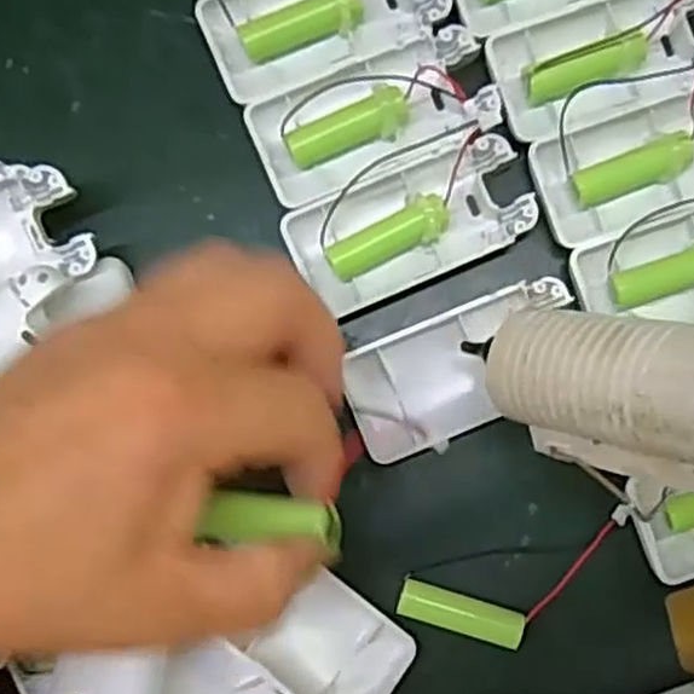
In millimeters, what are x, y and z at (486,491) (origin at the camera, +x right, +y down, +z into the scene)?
(59, 61, 352)

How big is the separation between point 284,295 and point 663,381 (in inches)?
4.29

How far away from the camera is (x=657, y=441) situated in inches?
9.20

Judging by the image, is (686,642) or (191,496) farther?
(686,642)

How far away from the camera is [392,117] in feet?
1.125

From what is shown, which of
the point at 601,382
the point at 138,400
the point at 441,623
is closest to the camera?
the point at 138,400

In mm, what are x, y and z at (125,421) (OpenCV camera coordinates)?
(-52, 18, 209)

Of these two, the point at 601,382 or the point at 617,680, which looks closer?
the point at 601,382

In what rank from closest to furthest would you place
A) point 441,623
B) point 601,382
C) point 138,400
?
point 138,400, point 601,382, point 441,623

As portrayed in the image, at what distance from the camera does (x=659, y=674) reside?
0.324 metres

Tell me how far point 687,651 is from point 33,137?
1.092 ft

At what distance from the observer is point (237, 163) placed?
0.360 metres

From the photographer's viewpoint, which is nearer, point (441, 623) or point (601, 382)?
point (601, 382)

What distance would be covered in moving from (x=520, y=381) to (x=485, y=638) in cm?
11.1

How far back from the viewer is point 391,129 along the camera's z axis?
0.345 meters

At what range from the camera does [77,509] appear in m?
0.203

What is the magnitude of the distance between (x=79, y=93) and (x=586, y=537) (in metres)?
0.272

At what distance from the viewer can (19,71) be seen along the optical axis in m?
0.366

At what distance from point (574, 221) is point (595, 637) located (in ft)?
0.549

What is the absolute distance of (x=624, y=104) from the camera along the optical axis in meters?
0.334

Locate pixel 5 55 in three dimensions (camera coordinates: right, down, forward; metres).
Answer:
(-0.135, -0.116, 0.367)

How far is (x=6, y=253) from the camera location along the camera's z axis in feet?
1.120

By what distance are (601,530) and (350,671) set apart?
0.114m
